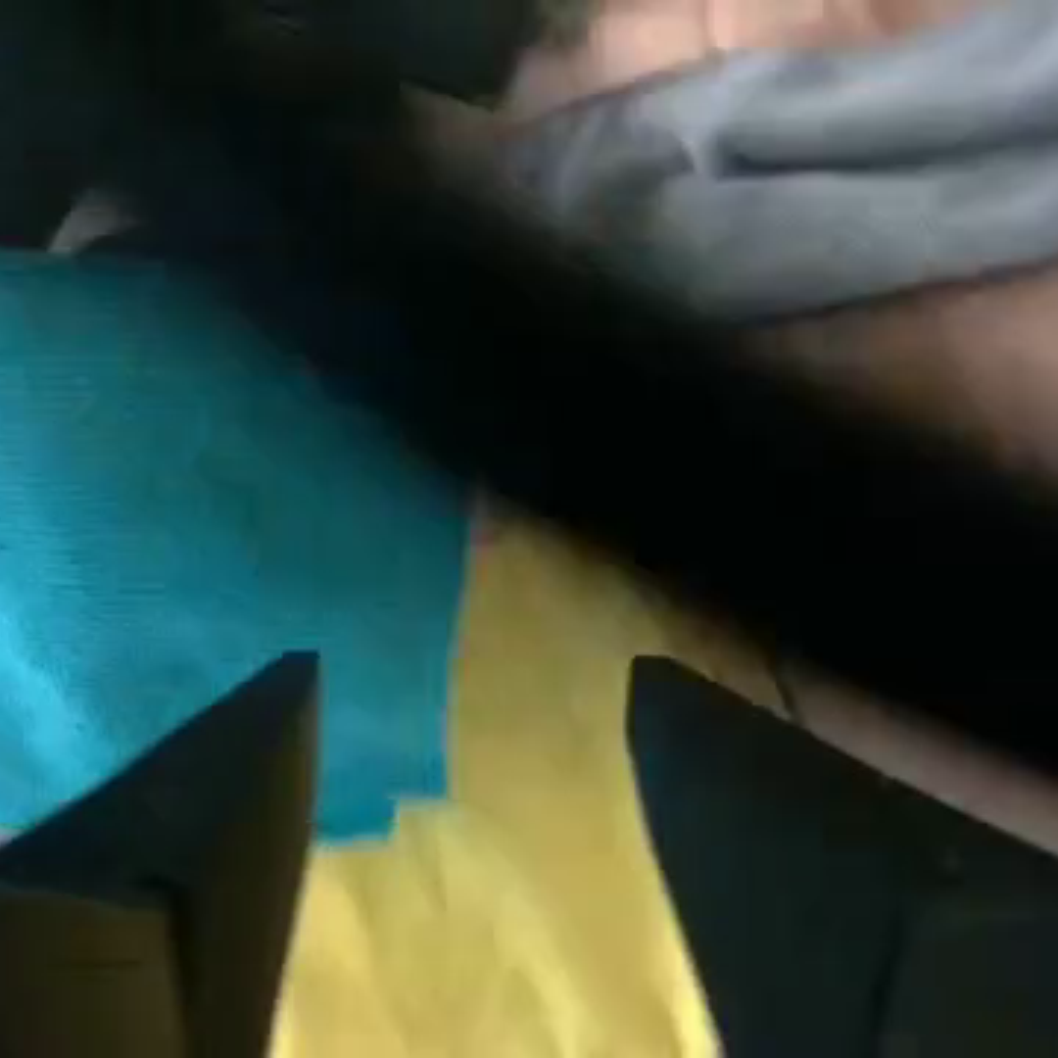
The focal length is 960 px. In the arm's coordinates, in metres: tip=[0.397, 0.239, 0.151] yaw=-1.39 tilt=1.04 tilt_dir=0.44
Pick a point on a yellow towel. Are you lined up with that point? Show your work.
Yellow towel: at (489, 938)
Where the gripper would land, going straight down: (720, 975)
Error right in the picture ~ -0.055 m
Error up in the picture ~ 0.012 m
Picture right, in the arm's axes = (cos(yaw), sin(yaw)) = (cos(-1.39), sin(-1.39)) = (0.180, -0.984)
Picture up, in the arm's axes = (-sin(yaw), cos(yaw)) = (0.984, 0.180)
Move = error right * picture right + error up * picture up = -0.055 * (0.180, -0.984) + 0.012 * (0.984, 0.180) = (0.002, 0.056) m
New position = tip + move = (0.397, 0.239) + (0.002, 0.056) = (0.399, 0.295) m
Length of the move = sqrt(0.002**2 + 0.056**2) = 0.056 m
Lined up (within 0.02 m)? 0.056 >= 0.02, so no
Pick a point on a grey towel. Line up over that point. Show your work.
Grey towel: at (794, 180)
Where the gripper would land, going straight down: (720, 975)
Error right in the picture ~ 0.075 m
Error up in the picture ~ 0.239 m
Picture right, in the arm's axes = (cos(yaw), sin(yaw)) = (cos(-1.39), sin(-1.39)) = (0.180, -0.984)
Picture up, in the arm's axes = (-sin(yaw), cos(yaw)) = (0.984, 0.180)
Move = error right * picture right + error up * picture up = 0.075 * (0.180, -0.984) + 0.239 * (0.984, 0.180) = (0.249, -0.031) m
New position = tip + move = (0.397, 0.239) + (0.249, -0.031) = (0.646, 0.208) m
Length of the move = sqrt(0.249**2 + (-0.031)**2) = 0.251 m
Lined up to begin with (within 0.02 m)? 0.251 >= 0.02, so no
